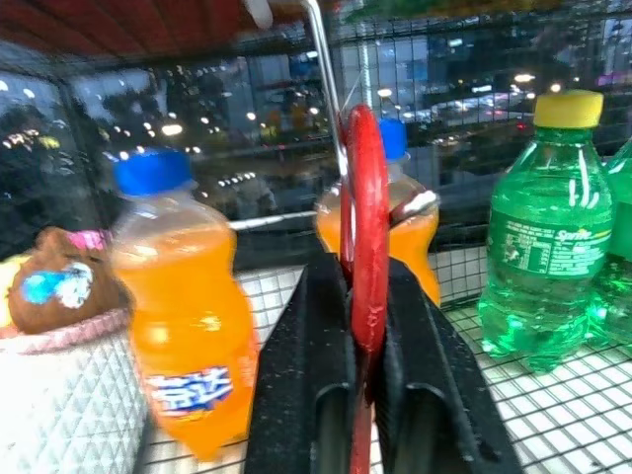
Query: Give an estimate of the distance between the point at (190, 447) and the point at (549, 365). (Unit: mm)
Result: The distance is about 232 millimeters.
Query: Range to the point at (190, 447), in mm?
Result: 213 millimeters, roughly.
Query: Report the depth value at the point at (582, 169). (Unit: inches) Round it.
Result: About 8 inches from the camera.
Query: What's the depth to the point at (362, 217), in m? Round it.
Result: The point at (362, 217) sits about 0.06 meters away.
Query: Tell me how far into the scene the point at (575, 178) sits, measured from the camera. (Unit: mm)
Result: Looks like 212 millimeters.
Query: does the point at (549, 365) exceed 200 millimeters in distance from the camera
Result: Yes
